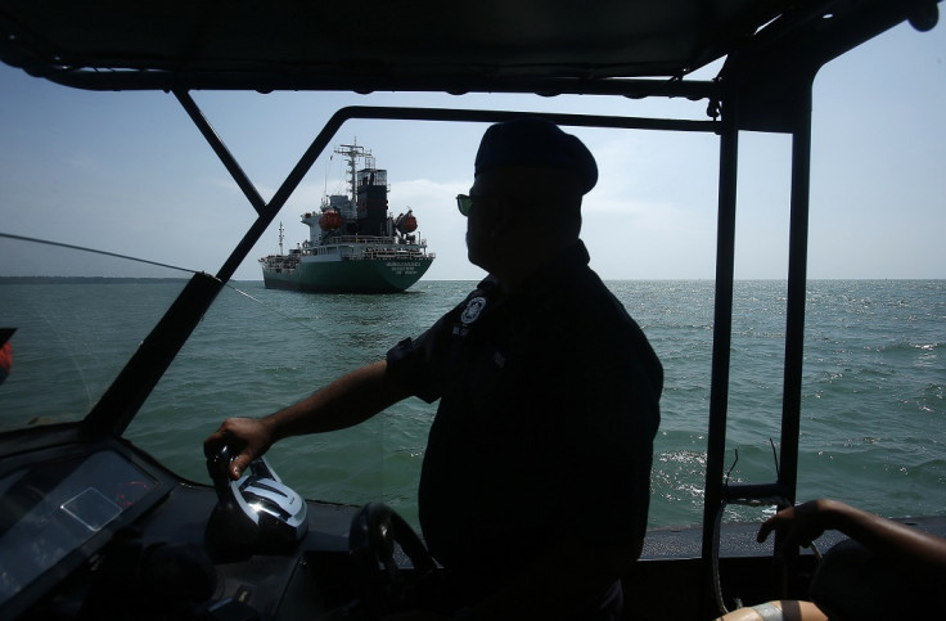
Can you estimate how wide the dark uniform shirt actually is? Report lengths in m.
0.57

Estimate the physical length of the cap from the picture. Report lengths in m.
0.27

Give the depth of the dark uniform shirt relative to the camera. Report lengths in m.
1.45

